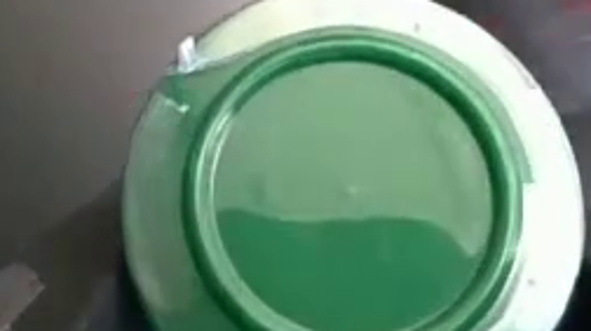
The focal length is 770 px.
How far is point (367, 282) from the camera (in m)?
0.070
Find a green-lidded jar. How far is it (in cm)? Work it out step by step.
Location: (352, 221)
Opposite edges: (125, 214), (582, 214)
Size in pixels = 582 - 125 = 457 px
Real size ~ 4.5 cm
Depth = focal length * real size / size in pixels = 770 * 4.5 / 457 = 7.6 cm
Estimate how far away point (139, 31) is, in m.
0.239
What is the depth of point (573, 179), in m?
0.075
